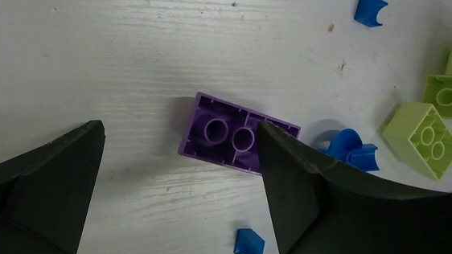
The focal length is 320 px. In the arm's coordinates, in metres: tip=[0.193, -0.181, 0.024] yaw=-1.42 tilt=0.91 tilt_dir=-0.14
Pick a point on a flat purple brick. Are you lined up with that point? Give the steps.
Flat purple brick: pixel (236, 133)
Spot straight below the gripper: (183, 127)
Gap right in the image: about 0.029 m
Gap up in the image: about -0.004 m
Image right, in the arm's axes = (cos(yaw), sin(yaw)) = (cos(-1.42), sin(-1.42)) = (0.150, -0.989)
Image up, in the arm's axes = (-sin(yaw), cos(yaw)) = (0.989, 0.150)
Move = gap right * image right + gap up * image up = 0.029 * (0.150, -0.989) + (-0.004) * (0.989, 0.150) = (0.000, -0.029) m
Goal = tip + move = (0.193, -0.181) + (0.000, -0.029) = (0.193, -0.210) m
Distance to move = sqrt(0.000^2 + (-0.029)^2) = 0.029 m
Lined up (within 0.02 m)? 0.029 >= 0.02, so no
